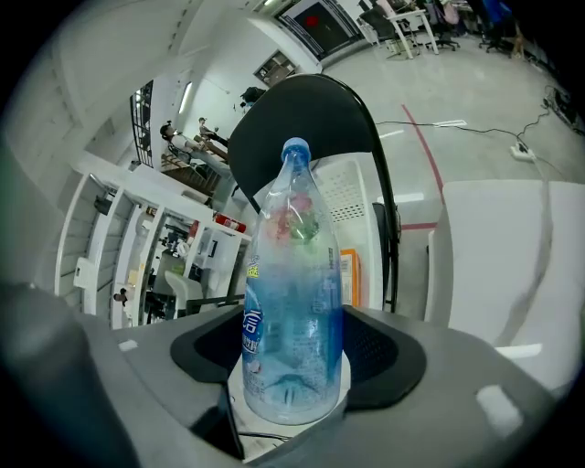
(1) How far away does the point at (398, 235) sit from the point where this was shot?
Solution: approximately 29.0 centimetres
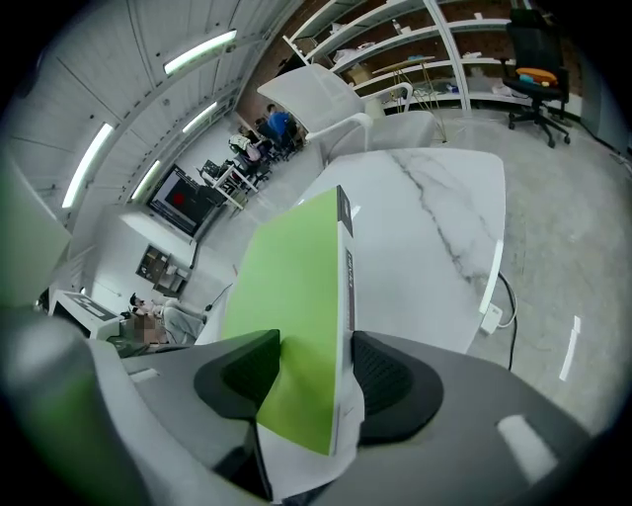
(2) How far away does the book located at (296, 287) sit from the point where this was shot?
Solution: approximately 11.3 centimetres
